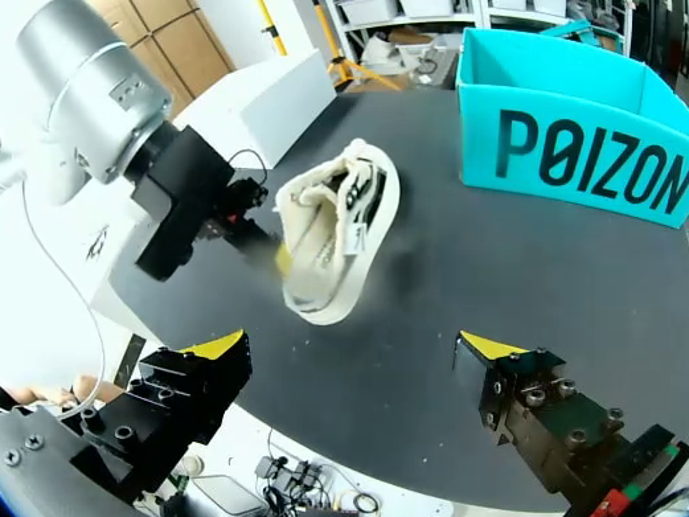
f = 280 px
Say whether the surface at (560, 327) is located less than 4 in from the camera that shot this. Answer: no
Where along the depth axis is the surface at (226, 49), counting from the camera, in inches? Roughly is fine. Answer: Maybe 51 in.
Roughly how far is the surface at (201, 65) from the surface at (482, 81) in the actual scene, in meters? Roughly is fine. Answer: Straight line: 1.55 m.
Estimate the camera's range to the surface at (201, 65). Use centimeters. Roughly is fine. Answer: 118 cm.
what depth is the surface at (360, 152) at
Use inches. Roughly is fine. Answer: I'd estimate 13 in.
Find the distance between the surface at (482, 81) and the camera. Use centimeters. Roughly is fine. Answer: 42 cm from the camera.
